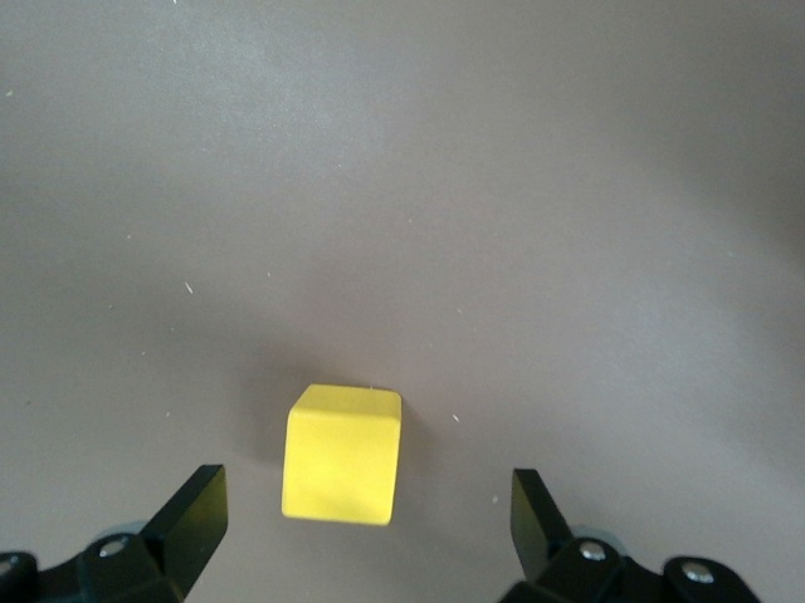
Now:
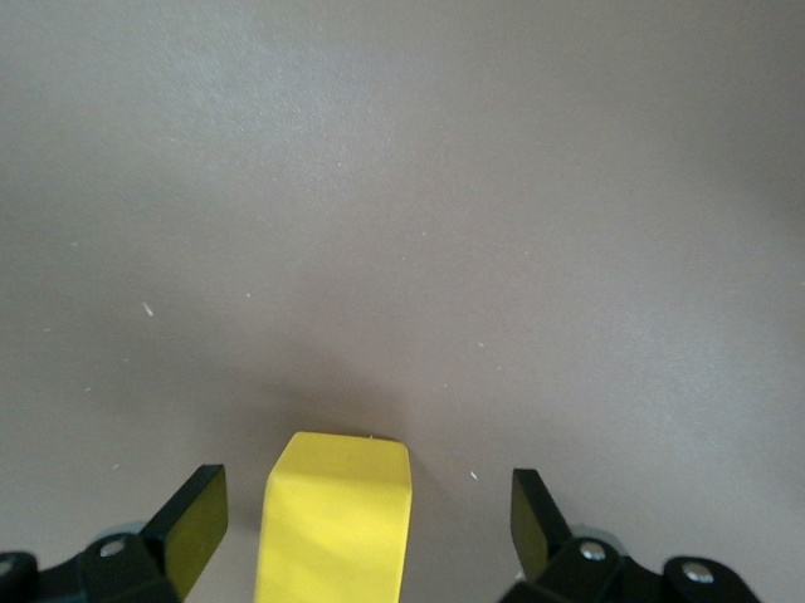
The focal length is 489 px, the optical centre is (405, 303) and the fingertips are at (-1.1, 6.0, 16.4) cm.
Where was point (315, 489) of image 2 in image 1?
[325, 420]
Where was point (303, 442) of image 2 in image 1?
[316, 391]
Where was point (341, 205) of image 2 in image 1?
[342, 199]
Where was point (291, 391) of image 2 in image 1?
[305, 351]
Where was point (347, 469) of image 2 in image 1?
[351, 407]
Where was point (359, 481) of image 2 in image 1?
[359, 415]
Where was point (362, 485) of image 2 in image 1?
[361, 417]
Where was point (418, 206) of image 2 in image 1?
[405, 198]
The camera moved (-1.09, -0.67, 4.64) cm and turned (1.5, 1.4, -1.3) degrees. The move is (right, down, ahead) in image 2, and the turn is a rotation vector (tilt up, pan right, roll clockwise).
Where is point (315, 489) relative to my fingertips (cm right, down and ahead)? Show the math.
Same point in image 1: (325, 420)
Lens distortion: small
With the camera's turn undone = (325, 420) rotated by (-1.5, -1.4, 1.3) degrees = (309, 432)
Disparity in y = 432 - 489 = -57 px
Pixels from centre = 432 - 303 = 129 px
Depth = (focal length * move down - pixels from centre * move ahead) / disparity = (489 * (-0.67) - 129 * 4.64) / (-57) = (-327.63 - 598.56) / (-57) = -926.19 / (-57) = 16.2 cm
Right of the camera = (x - centre x) * depth / focal length = (315 - 405) * 16.2 / 489 = -3.0 cm
Down from the camera = (y - centre y) * depth / focal length = (489 - 303) * 16.2 / 489 = 6.2 cm
Offset = (right, down, depth) - fingertips = (-3.0, 6.2, 16.2) - (-1.1, 6.0, 16.4) = (-1.9, 0.2, -0.2) cm
Between the fingers? yes
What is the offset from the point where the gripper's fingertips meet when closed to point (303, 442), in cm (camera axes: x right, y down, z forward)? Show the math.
Same point in image 1: (316, 391)
Lens distortion: small
With the camera's turn undone = (316, 391) rotated by (-1.5, -1.4, 1.3) degrees = (301, 403)
Disparity in y = 403 - 442 = -39 px
Pixels from centre = 403 - 303 = 100 px
Depth = (focal length * move down - pixels from centre * move ahead) / disparity = (489 * (-0.67) - 100 * 4.64) / (-39) = (-327.63 - 464) / (-39) = -791.63 / (-39) = 20.3 cm
Right of the camera = (x - centre x) * depth / focal length = (303 - 405) * 20.3 / 489 = -4.2 cm
Down from the camera = (y - centre y) * depth / focal length = (442 - 303) * 20.3 / 489 = 5.8 cm
Offset = (right, down, depth) - fingertips = (-4.2, 5.8, 20.3) - (-1.1, 6.0, 16.4) = (-3.1, -0.2, 3.9) cm
Between the fingers? no
